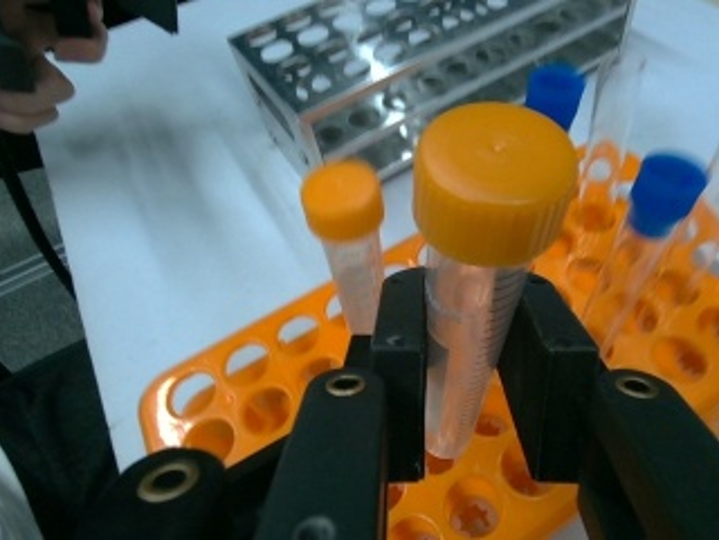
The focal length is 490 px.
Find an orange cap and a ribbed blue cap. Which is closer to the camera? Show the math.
Orange cap: at (497, 158), depth: about 5.6 cm
Ribbed blue cap: at (672, 178), depth: about 11.8 cm
Compare the depths: 5.6 < 11.8
Answer: orange cap
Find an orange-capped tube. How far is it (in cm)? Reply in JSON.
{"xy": [342, 201], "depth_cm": 12.0}
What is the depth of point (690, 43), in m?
0.361
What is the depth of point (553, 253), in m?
0.207
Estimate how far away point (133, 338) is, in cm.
26.3
